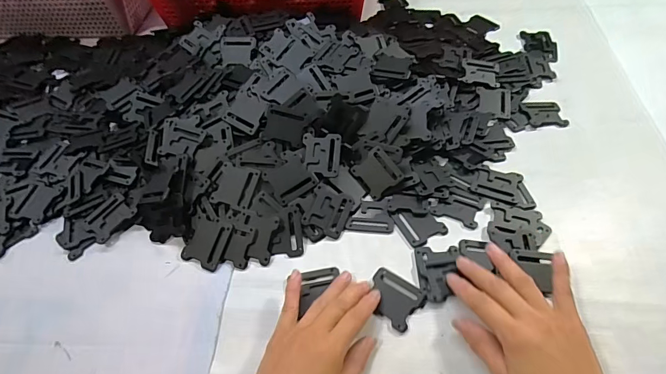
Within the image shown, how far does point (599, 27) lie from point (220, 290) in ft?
2.221

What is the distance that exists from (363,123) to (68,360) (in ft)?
1.217

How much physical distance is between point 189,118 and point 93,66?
27.6 centimetres

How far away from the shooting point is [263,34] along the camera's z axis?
55.1cm

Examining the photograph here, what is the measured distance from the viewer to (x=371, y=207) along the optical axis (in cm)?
43.3

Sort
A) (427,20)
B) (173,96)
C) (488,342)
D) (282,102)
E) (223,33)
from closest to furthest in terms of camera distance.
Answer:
(488,342) → (282,102) → (173,96) → (223,33) → (427,20)

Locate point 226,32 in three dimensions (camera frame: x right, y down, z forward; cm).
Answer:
(-15.1, -22.0, 56.2)

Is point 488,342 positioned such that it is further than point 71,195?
No

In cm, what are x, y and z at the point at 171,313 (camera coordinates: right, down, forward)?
(-15.3, 12.0, 37.4)

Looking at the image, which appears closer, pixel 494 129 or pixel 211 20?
pixel 494 129

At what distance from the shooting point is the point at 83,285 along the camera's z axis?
39.5 cm

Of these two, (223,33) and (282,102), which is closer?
(282,102)

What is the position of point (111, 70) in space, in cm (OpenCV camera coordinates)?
(-33.8, -17.9, 60.3)

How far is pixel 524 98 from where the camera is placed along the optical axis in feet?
1.746

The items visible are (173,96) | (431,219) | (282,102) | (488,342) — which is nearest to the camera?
(488,342)

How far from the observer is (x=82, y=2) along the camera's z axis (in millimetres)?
641

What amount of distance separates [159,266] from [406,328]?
0.252 meters

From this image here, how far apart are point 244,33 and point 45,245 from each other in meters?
0.359

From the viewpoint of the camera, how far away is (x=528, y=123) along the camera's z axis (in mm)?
498

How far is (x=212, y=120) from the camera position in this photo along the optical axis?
46.7 cm

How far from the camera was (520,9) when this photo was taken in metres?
0.667

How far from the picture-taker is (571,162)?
458 mm

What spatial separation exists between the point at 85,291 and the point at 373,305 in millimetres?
284
